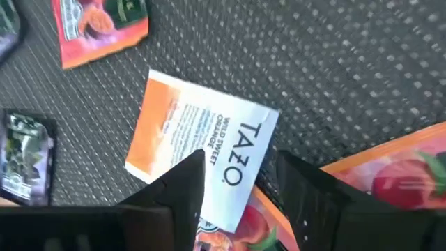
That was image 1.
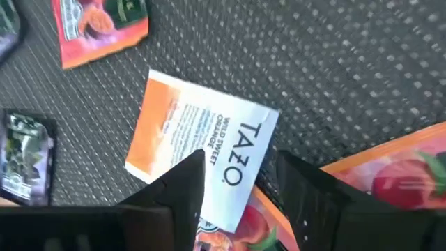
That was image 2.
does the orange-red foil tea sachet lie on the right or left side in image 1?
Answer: left
